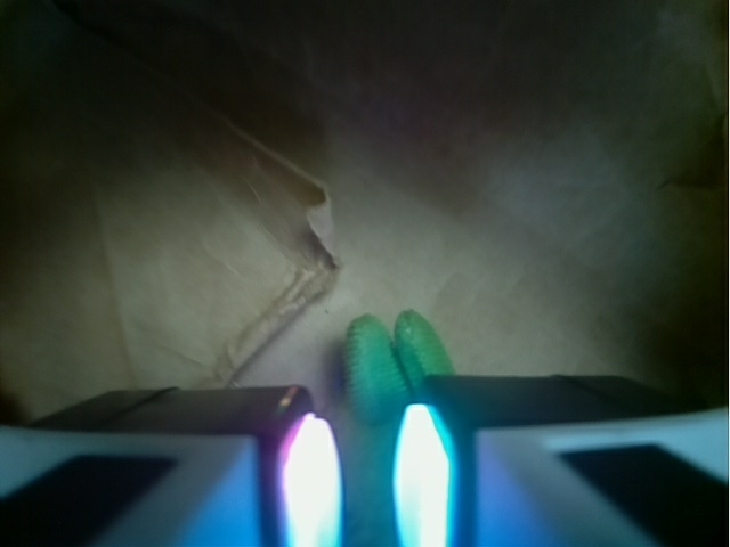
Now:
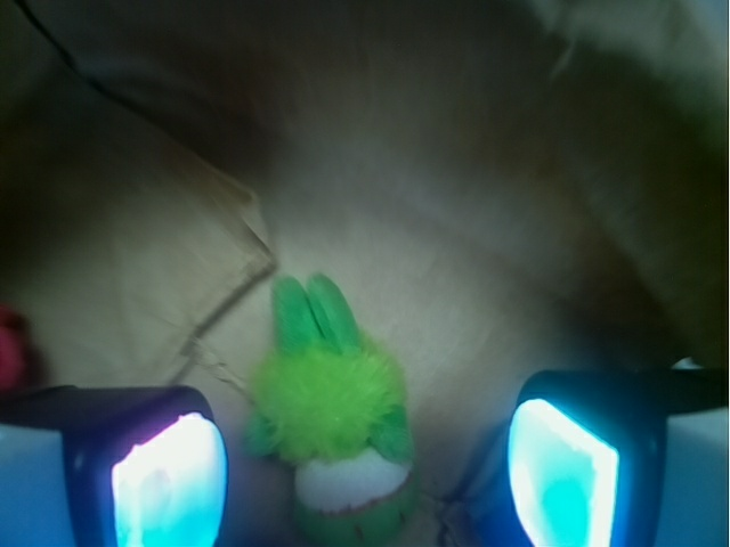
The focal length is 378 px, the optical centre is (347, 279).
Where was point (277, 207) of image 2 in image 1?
[335, 204]
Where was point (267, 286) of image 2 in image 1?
[321, 309]
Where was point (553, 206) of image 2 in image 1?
[684, 227]
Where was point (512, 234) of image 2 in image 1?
[620, 252]
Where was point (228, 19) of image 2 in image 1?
out of view
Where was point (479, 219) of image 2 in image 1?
[586, 232]
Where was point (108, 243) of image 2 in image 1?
[100, 246]
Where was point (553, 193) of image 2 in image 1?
[691, 212]
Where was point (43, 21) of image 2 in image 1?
out of view
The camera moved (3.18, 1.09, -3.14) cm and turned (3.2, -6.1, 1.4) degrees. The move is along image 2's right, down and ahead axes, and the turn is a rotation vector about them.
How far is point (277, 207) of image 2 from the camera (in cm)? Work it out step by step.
In image 1: (335, 204)
Lens distortion: small
With the camera's turn undone = (335, 204) rotated by (-3.2, 6.1, -1.4) degrees = (374, 225)
Shift in x = 374 - 277 = 97 px
Pixels from centre = 374 - 347 = 27 px
Depth = (focal length * move right - pixels from centre * move ahead) / shift = (378 * 3.18 - 27 * (-3.14)) / 97 = (1202.04 - (-84.78)) / 97 = 1286.82 / 97 = 13.3 cm
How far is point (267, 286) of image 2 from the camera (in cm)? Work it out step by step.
In image 1: (321, 309)
Lens distortion: small
With the camera's turn undone = (321, 309) rotated by (-3.2, 6.1, -1.4) degrees = (362, 330)
Shift in x = 362 - 267 = 95 px
Pixels from centre = 362 - 347 = 15 px
Depth = (focal length * move right - pixels from centre * move ahead) / shift = (378 * 3.18 - 15 * (-3.14)) / 95 = (1202.04 - (-47.1)) / 95 = 1249.14 / 95 = 13.1 cm
